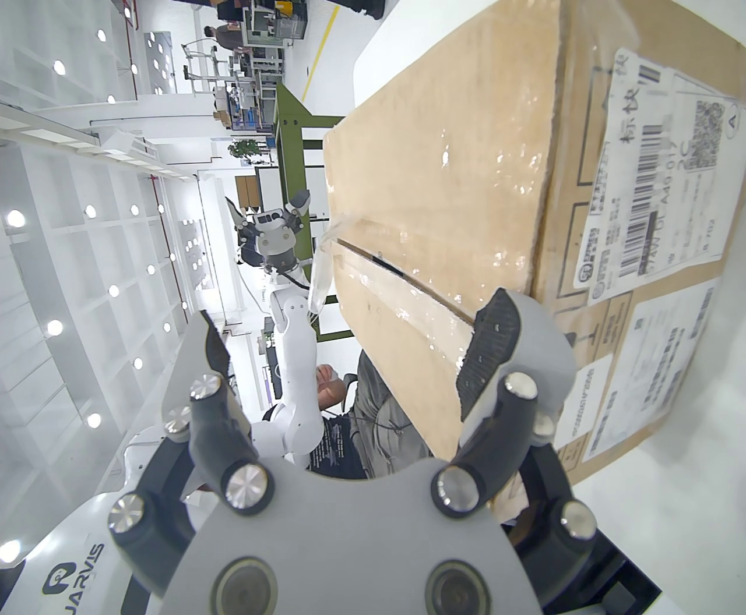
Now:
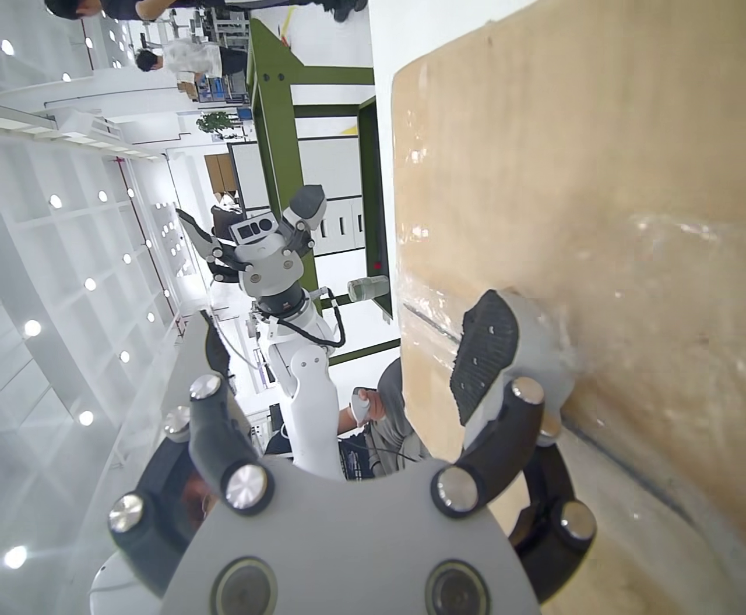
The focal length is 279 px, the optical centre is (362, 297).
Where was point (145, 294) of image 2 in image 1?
[164, 305]
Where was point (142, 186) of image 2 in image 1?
[172, 203]
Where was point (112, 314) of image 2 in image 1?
[131, 319]
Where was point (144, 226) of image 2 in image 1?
[170, 241]
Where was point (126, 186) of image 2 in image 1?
[157, 201]
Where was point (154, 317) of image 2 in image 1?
[170, 328]
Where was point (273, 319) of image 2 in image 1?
[273, 269]
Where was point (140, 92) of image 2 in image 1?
[179, 118]
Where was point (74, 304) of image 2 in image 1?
[97, 308]
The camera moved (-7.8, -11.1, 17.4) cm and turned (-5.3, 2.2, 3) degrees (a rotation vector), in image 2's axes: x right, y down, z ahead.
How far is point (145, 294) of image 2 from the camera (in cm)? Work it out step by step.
Same point in image 1: (164, 305)
Lens distortion: small
Without the rotation = (164, 305) rotated by (5.3, -2.2, -3) degrees = (147, 290)
Disparity in y = 290 − 294 = -4 px, too small to triangulate
Estimated depth ≈ 574.3 cm
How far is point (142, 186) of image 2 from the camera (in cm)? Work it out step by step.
Same point in image 1: (172, 203)
Lens distortion: too large to triangulate
Estimated depth ≈ 556.4 cm
